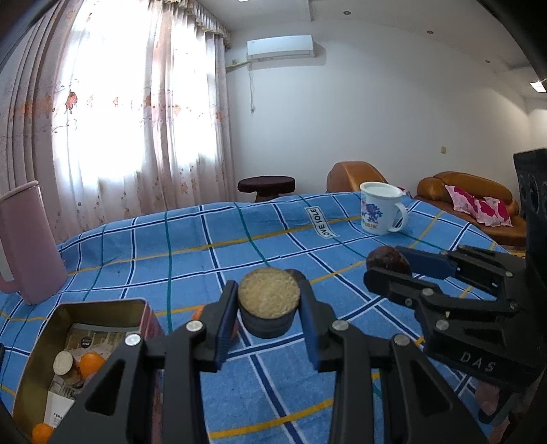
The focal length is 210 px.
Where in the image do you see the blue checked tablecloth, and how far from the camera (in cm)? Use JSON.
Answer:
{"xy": [191, 246], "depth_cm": 37.5}

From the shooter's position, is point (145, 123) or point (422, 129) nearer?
point (145, 123)

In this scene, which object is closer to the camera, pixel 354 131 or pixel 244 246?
pixel 244 246

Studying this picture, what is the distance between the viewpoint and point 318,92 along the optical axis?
2.003 meters

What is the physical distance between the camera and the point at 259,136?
2.365 meters

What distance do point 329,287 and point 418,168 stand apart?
2736mm

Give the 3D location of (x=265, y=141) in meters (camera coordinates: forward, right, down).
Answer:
(2.378, -0.021, -1.123)

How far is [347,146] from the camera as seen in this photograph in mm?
2198

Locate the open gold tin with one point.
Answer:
[34,355]

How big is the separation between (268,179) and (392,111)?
1.799 meters

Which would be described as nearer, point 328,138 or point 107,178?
point 107,178

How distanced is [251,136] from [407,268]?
259.1 cm

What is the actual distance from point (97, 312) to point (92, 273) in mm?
187

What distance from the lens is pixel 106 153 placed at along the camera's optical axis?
2.797 feet

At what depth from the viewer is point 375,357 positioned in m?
0.061

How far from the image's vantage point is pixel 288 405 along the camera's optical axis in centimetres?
12.3

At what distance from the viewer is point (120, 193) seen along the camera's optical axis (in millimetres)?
1000

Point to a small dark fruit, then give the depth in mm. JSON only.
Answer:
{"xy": [388, 261], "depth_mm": 120}

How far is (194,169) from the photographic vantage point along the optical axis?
69.42 inches

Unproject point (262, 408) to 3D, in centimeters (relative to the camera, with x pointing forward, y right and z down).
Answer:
(12.1, -0.4, 13.8)
